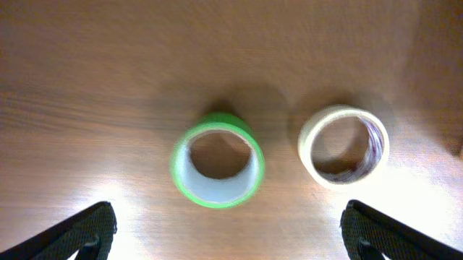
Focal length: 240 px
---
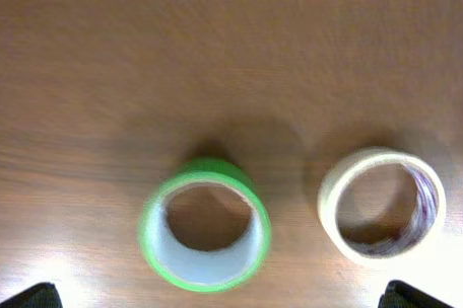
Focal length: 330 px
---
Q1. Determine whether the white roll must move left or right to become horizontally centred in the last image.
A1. left

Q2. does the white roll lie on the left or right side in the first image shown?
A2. right

